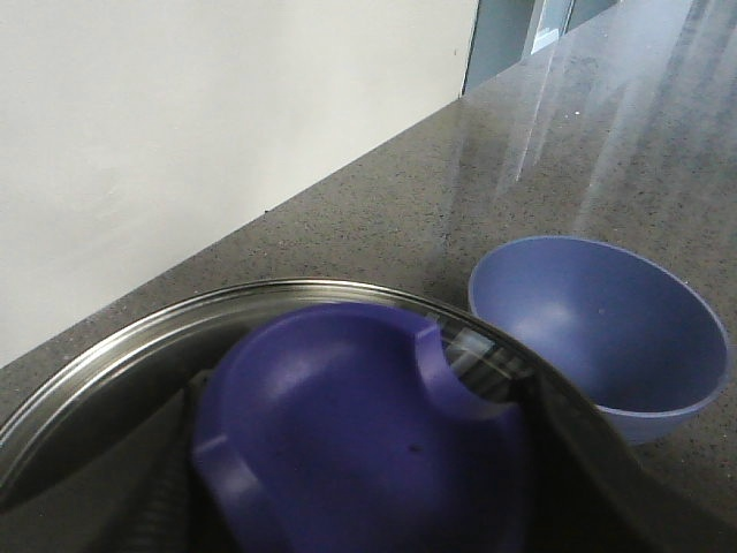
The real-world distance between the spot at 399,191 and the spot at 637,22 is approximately 76.9 cm.
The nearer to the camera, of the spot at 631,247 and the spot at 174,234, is the spot at 174,234.
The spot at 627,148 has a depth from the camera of 65.6 cm.
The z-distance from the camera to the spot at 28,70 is 29.5 cm.
